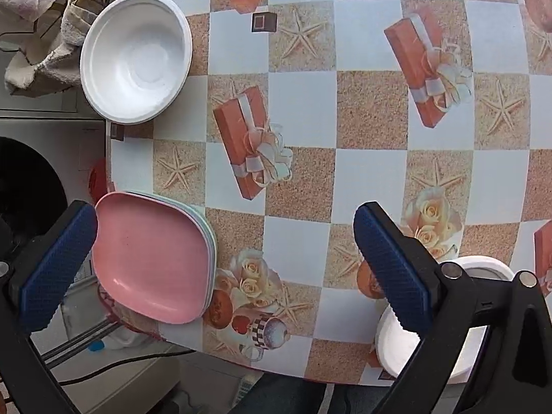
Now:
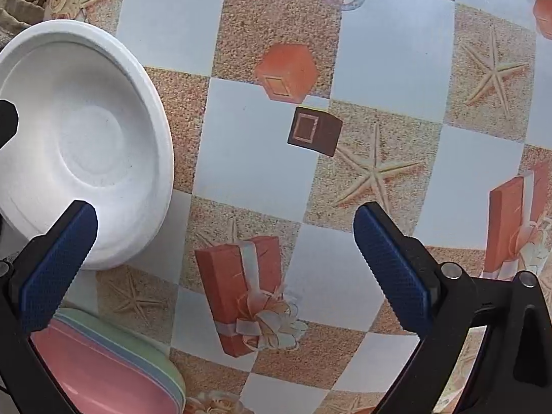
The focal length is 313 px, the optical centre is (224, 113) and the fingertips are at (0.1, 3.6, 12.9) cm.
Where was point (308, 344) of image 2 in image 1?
[297, 170]
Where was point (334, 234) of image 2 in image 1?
[288, 75]
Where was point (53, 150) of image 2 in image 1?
[126, 74]
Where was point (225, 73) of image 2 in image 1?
[216, 8]
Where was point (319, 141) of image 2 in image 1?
[267, 26]
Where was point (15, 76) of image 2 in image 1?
[103, 34]
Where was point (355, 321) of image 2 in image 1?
[323, 139]
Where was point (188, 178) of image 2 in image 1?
[204, 66]
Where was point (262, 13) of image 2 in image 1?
out of view
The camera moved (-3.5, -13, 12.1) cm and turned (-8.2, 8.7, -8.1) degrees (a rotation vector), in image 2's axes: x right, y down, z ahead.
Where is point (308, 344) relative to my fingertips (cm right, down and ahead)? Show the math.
Match in image 1: (297, 170)
Lens distortion: too large to triangulate
Estimated depth: about 15.3 cm
Right of the camera: about 5.3 cm
Down from the camera: about 14.6 cm
Offset = (right, down, depth) - fingertips = (5.3, 14.6, 15.3) - (0.1, 3.6, 12.9) = (5.2, 11.0, 2.4) cm
Would closing now pinch that exact spot? no
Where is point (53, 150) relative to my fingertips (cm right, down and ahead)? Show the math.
Match in image 1: (126, 74)
Lens distortion: large, but it has little effect on this depth
With the camera's turn undone = (126, 74) rotated by (8.2, -8.7, 8.1) degrees = (77, 5)
Disparity in y = 5 - 150 = -145 px
Pixels from centre = 5 - 113 = -108 px
Depth = (focal length * move down - pixels from centre * move ahead) / disparity = (313 * (-13) - (-108) * 12.1) / (-145) = (-4069 - (-1306.8)) / (-145) = -2762.2 / (-145) = 19.0 cm
Right of the camera: about -11.6 cm
Down from the camera: about 2.5 cm
Offset = (right, down, depth) - fingertips = (-11.6, 2.5, 19.0) - (0.1, 3.6, 12.9) = (-11.7, -1.1, 6.1) cm
Would closing now pinch that exact spot? no
